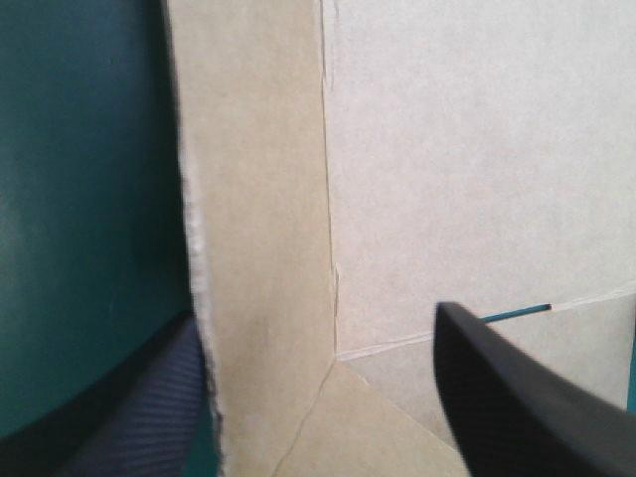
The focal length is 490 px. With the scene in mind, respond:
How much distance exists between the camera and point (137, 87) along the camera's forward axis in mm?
180

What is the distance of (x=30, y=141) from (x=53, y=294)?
5.6cm

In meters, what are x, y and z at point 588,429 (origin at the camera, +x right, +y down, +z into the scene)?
(0.037, 0.029, 0.067)

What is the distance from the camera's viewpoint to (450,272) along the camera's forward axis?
0.237 m

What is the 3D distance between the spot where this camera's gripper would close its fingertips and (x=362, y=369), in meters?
0.120

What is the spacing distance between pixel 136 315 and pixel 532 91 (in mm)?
202

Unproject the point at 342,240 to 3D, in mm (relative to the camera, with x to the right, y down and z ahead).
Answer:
(12, 12, 216)

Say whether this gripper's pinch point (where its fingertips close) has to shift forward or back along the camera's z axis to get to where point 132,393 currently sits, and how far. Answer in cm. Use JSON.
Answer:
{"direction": "back", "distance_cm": 3.9}

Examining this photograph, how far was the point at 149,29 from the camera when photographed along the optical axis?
178mm

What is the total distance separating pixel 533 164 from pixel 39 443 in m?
0.232

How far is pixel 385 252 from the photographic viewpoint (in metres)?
0.224

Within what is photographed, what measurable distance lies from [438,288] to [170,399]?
16.6 centimetres

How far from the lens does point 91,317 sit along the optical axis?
18.9cm

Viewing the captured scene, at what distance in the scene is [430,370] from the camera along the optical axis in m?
0.243

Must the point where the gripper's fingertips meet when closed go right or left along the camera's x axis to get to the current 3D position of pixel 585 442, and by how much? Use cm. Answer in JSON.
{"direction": "right", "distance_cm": 3.3}

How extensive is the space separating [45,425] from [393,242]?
0.558 feet

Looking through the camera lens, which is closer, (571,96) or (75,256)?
(75,256)

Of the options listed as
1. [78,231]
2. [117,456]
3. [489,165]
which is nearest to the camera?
[117,456]

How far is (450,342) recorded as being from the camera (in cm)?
10.6

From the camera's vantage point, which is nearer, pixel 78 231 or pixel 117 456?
pixel 117 456

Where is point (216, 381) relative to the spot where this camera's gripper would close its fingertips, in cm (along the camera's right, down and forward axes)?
(-2.7, 1.2, 0.8)

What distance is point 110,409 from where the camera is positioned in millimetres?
76

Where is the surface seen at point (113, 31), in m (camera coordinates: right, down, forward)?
(-0.071, -0.065, 0.175)

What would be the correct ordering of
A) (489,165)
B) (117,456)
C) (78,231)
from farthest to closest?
(489,165) → (78,231) → (117,456)

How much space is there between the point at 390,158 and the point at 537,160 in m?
0.079

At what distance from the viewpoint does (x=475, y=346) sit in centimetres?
9.4

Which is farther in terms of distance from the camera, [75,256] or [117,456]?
[75,256]
